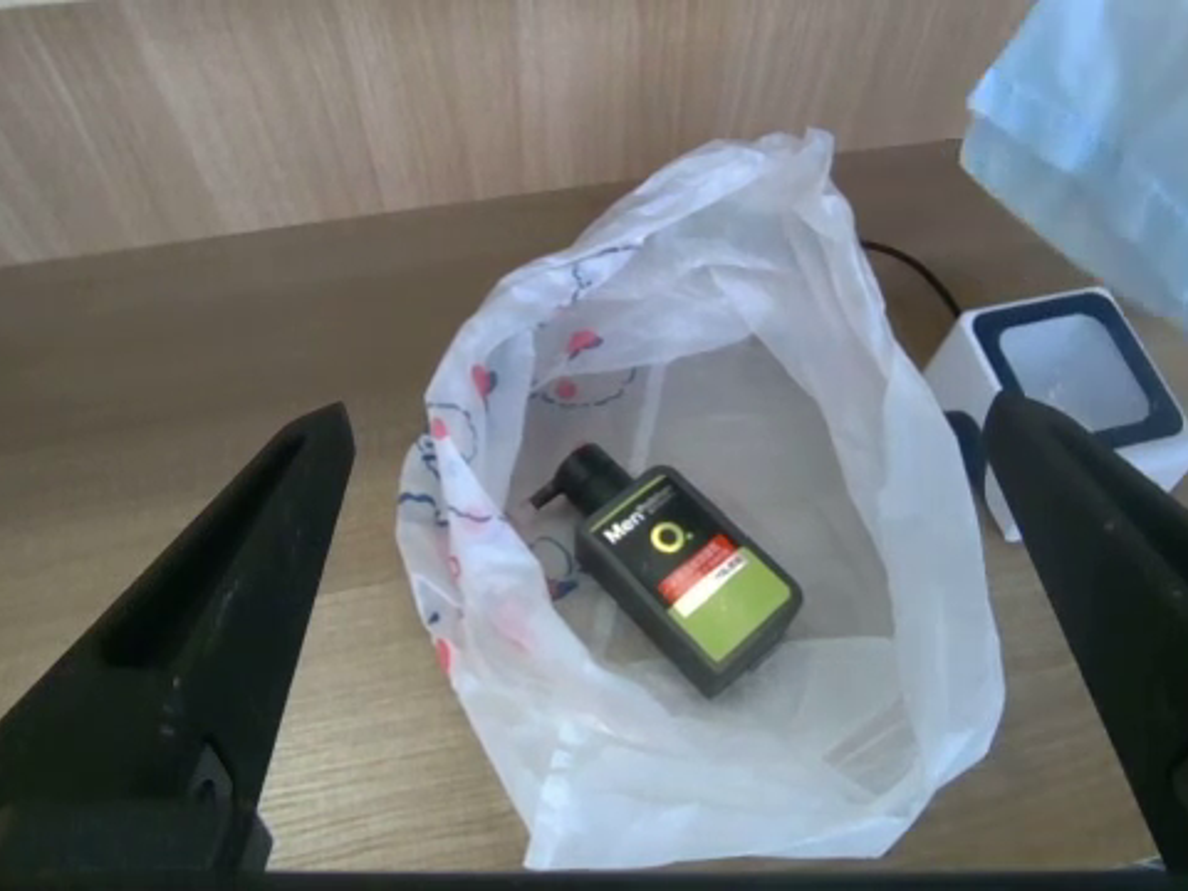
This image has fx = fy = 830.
(1) is the dark pump bottle @ (706, 595) thinner than 0.03 meters across
Write 1 for yes and 0 for no.
Solution: 0
(2) Sanity check: how long is the dark pump bottle @ (706, 595) really?
Solution: My estimate is 0.129 meters.
(3) Could you tell me how far apart the dark pump bottle @ (706, 595) and the bag @ (684, 345) really are?
Solution: approx 0.161 meters
(4) Need the closer of the dark pump bottle @ (706, 595) and the bag @ (684, 345) to the camera.
Solution: The dark pump bottle is in front.
